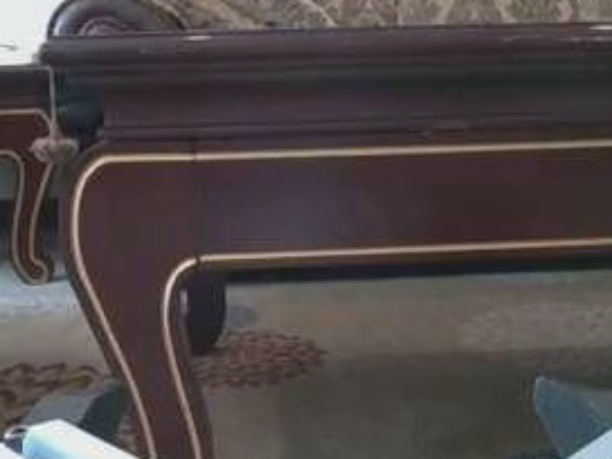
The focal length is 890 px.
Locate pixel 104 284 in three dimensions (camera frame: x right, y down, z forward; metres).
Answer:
(-0.179, 0.049, 0.784)

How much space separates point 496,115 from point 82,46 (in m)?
0.360

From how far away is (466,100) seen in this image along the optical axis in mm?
775

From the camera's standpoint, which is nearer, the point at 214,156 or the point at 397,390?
the point at 214,156

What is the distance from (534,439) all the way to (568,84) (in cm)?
54.4

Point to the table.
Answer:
[532,129]

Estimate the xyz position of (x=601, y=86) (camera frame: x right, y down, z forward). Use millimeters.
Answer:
(261, -127, 782)

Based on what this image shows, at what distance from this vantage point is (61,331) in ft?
5.375

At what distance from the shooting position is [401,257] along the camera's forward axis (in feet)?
2.637

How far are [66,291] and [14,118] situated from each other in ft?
1.315

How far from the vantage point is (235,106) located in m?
0.757

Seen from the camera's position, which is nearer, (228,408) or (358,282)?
(228,408)

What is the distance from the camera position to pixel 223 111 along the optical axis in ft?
2.486

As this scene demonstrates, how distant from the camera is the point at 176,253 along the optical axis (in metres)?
0.783

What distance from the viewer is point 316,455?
3.637ft

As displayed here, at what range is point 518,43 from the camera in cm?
74.3

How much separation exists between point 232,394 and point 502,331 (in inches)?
21.23

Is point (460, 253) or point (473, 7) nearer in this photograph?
point (460, 253)
